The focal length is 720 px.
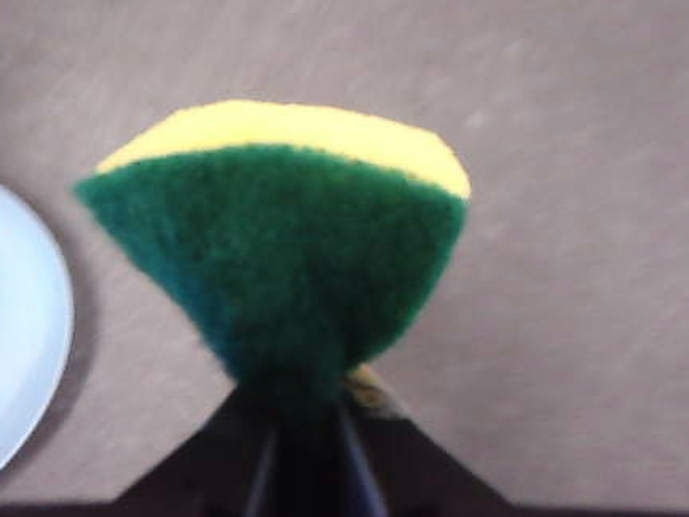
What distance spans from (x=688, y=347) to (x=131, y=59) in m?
0.40

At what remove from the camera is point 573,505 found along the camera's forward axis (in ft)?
1.28

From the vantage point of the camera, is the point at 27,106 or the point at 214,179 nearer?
the point at 214,179

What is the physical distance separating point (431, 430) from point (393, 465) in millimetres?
313

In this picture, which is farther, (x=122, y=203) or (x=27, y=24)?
(x=27, y=24)

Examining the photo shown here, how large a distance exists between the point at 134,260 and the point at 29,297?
0.954 feet

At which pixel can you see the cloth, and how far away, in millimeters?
[286, 246], 101 millimeters

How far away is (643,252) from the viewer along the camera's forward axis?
0.48 m

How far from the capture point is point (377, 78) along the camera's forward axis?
1.650 feet

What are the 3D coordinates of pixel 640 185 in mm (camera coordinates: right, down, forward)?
(203, -50, 507)

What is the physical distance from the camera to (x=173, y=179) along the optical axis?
10.1 cm

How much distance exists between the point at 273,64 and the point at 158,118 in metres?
0.09

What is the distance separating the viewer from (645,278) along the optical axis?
0.47m

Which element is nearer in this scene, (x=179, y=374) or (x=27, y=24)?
(x=179, y=374)

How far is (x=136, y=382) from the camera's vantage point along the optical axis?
1.215ft

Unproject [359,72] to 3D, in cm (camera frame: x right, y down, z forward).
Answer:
(1.1, -13.1, 50.2)

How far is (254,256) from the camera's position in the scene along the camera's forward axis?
0.10 metres

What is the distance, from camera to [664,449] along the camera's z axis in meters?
0.42
